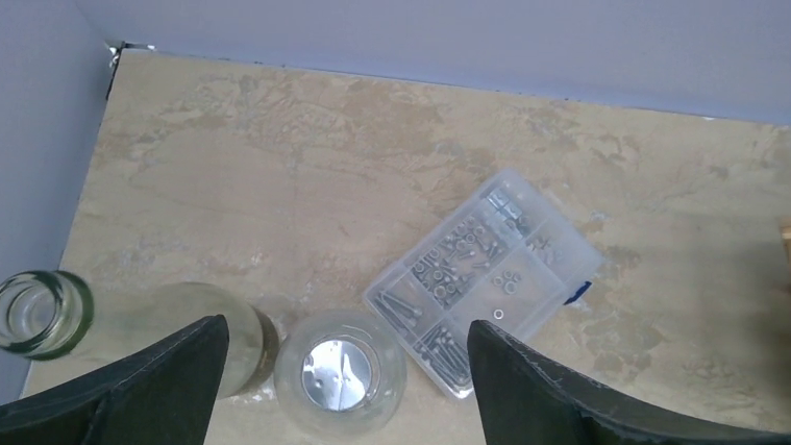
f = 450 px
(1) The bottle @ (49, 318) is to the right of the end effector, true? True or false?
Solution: false
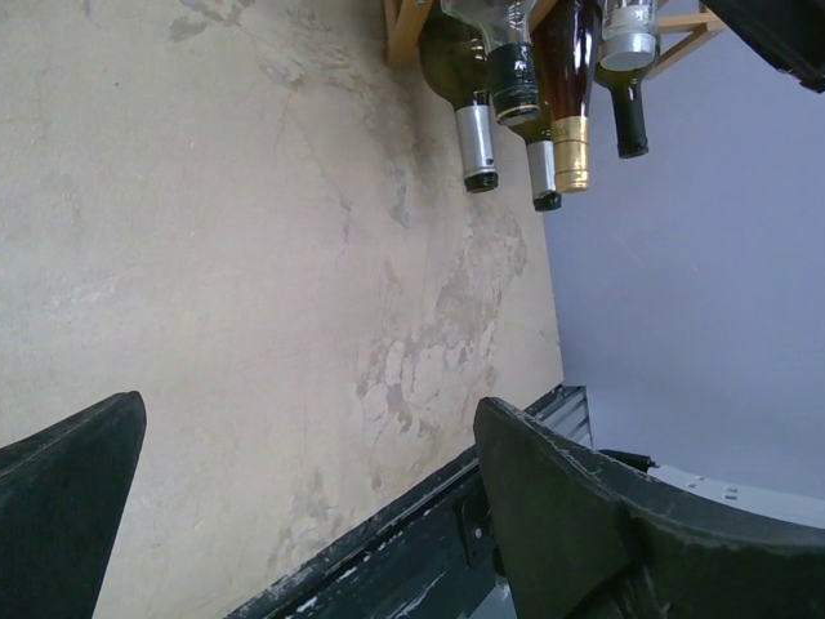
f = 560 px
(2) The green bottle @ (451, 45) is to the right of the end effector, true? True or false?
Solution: true
